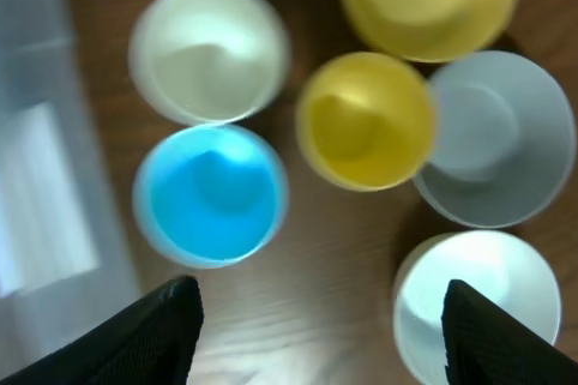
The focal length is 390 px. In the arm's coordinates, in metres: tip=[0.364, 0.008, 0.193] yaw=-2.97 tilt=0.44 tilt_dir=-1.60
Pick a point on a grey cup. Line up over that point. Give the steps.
Grey cup: pixel (495, 137)
Going straight down, the gripper lands at: (292, 214)
Error right in the image: about 0.161 m
Error up in the image: about 0.062 m
Image right, in the arm's axes = (cos(yaw), sin(yaw)) = (cos(-2.97), sin(-2.97)) = (-0.985, -0.171)
Image up, in the arm's axes = (-sin(yaw), cos(yaw)) = (0.171, -0.985)
Move = error right * image right + error up * image up = 0.161 * (-0.985, -0.171) + 0.062 * (0.171, -0.985) = (-0.148, -0.089) m
Goal = tip + move = (0.364, 0.008) + (-0.148, -0.089) = (0.216, -0.081) m
Distance to move = sqrt((-0.148)^2 + (-0.089)^2) = 0.173 m
Lined up to begin with (within 0.02 m)? 0.173 >= 0.02, so no
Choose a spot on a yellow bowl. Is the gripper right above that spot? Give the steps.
Yellow bowl: pixel (428, 1)
Going straight down, the gripper lands at: (292, 214)
Error right in the image: about 0.103 m
Error up in the image: about 0.166 m
Image right, in the arm's axes = (cos(yaw), sin(yaw)) = (cos(-2.97), sin(-2.97)) = (-0.985, -0.171)
Image up, in the arm's axes = (-sin(yaw), cos(yaw)) = (0.171, -0.985)
Move = error right * image right + error up * image up = 0.103 * (-0.985, -0.171) + 0.166 * (0.171, -0.985) = (-0.073, -0.181) m
Goal = tip + move = (0.364, 0.008) + (-0.073, -0.181) = (0.291, -0.173) m
Distance to move = sqrt((-0.073)^2 + (-0.181)^2) = 0.195 m
Lined up (within 0.02 m)? 0.195 >= 0.02, so no
